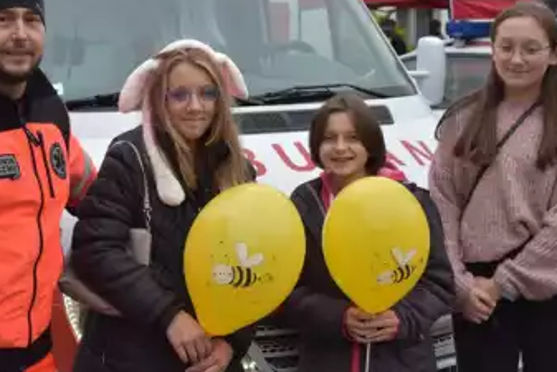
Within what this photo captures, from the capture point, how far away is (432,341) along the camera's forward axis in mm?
3622

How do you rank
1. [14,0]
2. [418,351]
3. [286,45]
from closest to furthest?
[14,0], [418,351], [286,45]

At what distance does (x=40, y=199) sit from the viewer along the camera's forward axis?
289 cm

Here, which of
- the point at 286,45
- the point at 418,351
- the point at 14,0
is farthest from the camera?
the point at 286,45

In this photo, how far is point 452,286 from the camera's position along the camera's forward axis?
3.40 metres

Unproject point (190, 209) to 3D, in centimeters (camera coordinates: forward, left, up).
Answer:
(321, 24, -6)

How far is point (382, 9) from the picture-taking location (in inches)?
760

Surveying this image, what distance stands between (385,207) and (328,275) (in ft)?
1.09

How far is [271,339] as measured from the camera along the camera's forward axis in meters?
3.55

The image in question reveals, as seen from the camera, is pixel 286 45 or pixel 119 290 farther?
pixel 286 45

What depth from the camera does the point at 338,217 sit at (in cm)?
315

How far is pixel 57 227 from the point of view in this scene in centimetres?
299

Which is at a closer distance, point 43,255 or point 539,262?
point 43,255

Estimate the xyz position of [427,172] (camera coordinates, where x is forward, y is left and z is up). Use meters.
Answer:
(4.10, -0.52, 0.05)

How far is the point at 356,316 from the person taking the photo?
10.7 feet

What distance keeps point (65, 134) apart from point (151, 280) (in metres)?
0.46

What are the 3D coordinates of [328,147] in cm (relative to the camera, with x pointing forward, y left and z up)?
(335, -14, 11)

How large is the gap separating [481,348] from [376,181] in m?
0.74

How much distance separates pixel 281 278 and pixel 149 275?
36 cm

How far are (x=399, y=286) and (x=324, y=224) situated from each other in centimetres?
27

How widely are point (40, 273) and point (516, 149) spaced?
148cm

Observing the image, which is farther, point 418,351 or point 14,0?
point 418,351

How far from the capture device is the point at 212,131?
325cm
